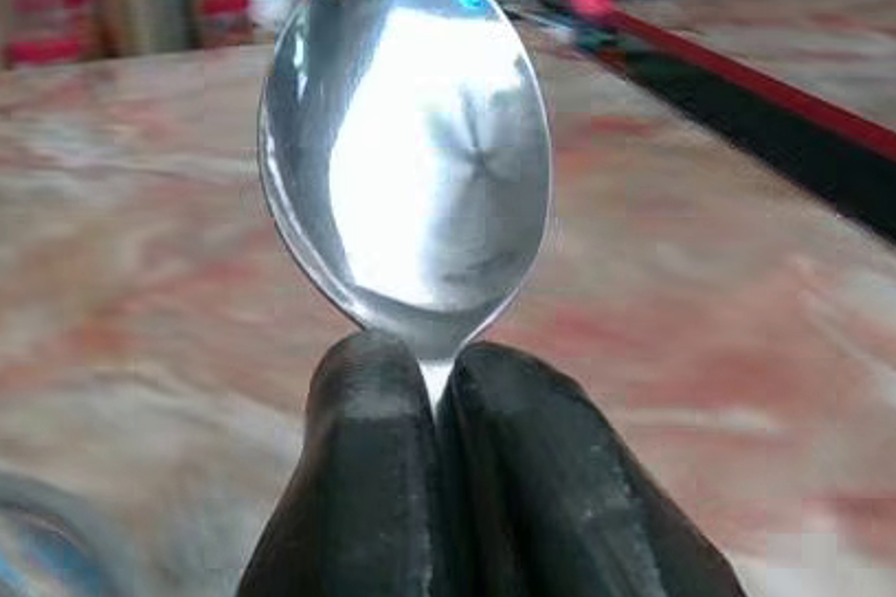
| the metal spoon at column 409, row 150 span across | 46 mm. |
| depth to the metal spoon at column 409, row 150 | 117 mm. |
